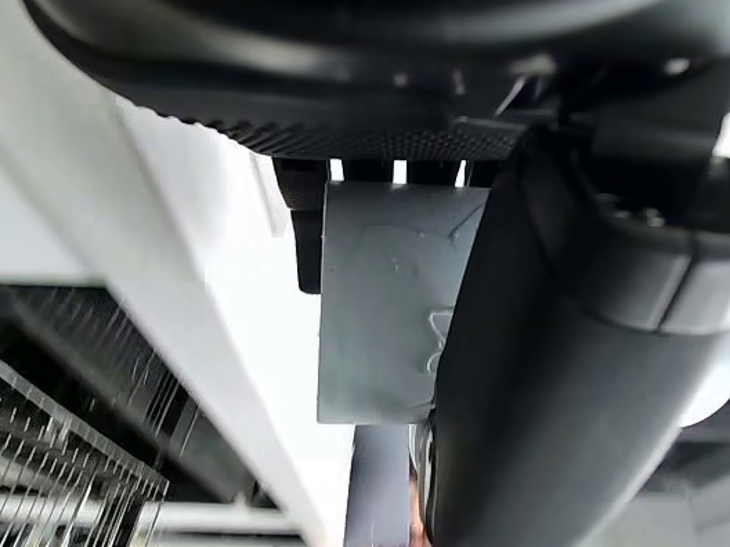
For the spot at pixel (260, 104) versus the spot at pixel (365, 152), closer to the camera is the spot at pixel (260, 104).
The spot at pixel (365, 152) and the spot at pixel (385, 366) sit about 5.0 centimetres from each other.
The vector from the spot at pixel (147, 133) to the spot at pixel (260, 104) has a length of 10.4 centimetres.
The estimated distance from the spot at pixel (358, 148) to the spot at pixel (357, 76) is 3.1 centimetres.
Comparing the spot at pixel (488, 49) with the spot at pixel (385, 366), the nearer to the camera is the spot at pixel (488, 49).
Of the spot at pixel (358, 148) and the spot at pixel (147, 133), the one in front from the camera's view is the spot at pixel (358, 148).
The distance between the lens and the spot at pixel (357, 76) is 4.7 centimetres.
